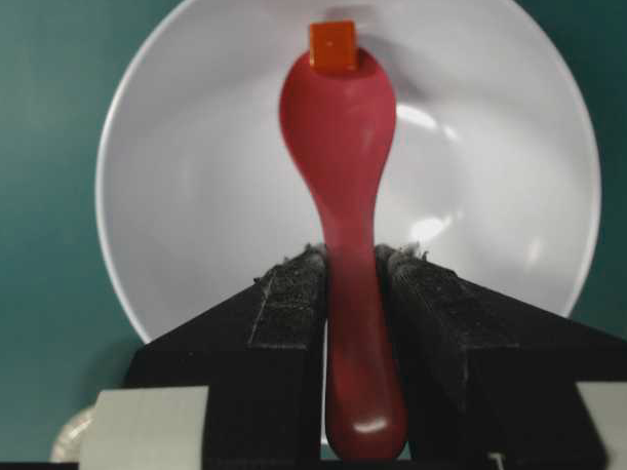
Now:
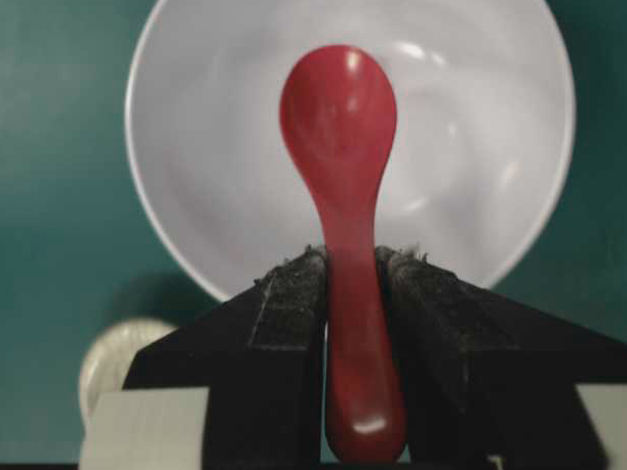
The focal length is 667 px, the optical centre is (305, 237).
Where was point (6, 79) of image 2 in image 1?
out of view
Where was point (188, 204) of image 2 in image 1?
[168, 284]
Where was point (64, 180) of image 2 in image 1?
[35, 237]
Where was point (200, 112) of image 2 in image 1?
[183, 177]
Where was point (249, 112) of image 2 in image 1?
[237, 173]
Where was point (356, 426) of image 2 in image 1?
moved
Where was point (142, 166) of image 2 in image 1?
[116, 248]
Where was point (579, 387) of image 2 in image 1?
on the gripper
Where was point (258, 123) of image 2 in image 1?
[246, 185]
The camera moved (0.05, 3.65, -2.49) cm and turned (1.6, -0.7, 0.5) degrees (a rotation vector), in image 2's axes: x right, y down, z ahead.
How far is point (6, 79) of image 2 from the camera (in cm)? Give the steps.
Same point in image 1: out of view, so can't triangulate
Depth by eye: about 31.8 cm
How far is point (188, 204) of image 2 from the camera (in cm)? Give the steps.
Same point in image 1: (168, 284)
Lens distortion: small
With the camera's turn undone = (168, 284) rotated by (-1.6, 0.7, -0.5) degrees = (177, 304)
Parallax in y = 304 - 204 = 100 px
Pixels from centre = 304 - 237 = 67 px
Depth = (focal length * move down - pixels from centre * move ahead) / parallax = (667 * 3.65 - 67 * (-2.49)) / 100 = (2434.55 - (-166.83)) / 100 = 2601.38 / 100 = 26.0 cm
